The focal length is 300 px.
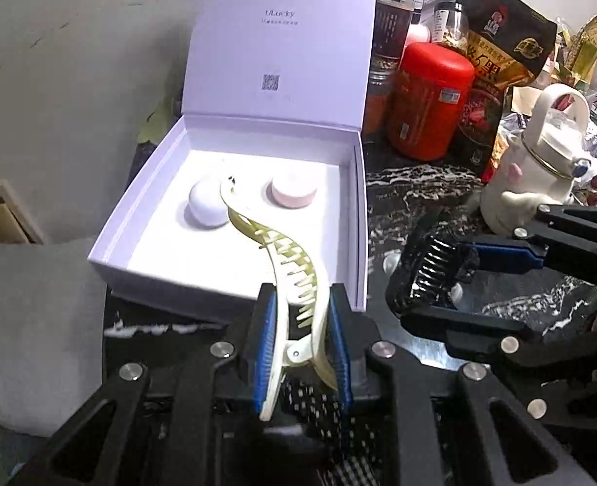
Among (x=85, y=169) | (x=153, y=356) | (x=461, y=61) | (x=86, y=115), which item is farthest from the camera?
(x=85, y=169)

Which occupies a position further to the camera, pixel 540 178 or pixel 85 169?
pixel 85 169

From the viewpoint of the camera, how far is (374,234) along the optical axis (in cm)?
31.6

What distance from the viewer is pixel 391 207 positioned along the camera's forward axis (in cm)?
34.2

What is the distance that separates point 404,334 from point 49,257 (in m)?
0.794

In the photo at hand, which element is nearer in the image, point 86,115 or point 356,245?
point 356,245

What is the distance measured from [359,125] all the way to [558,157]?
233 millimetres

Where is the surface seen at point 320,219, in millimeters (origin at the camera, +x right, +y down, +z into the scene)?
(23, -25, 322)

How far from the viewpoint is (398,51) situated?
1.050 ft

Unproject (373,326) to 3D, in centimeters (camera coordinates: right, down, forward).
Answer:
(2.5, 2.8, 9.5)

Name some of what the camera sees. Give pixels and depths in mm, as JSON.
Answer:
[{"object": "cream hair clip", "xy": [283, 260], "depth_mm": 130}, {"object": "open lilac cardboard box", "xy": [247, 256], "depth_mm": 289}]

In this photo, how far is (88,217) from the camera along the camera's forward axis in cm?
62.9

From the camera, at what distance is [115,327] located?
0.233m

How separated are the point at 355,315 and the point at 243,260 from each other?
19.9cm

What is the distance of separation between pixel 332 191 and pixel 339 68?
14.7 cm

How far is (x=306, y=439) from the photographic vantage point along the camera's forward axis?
0.640ft

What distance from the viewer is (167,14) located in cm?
34.3

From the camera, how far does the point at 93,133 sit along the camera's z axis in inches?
18.36
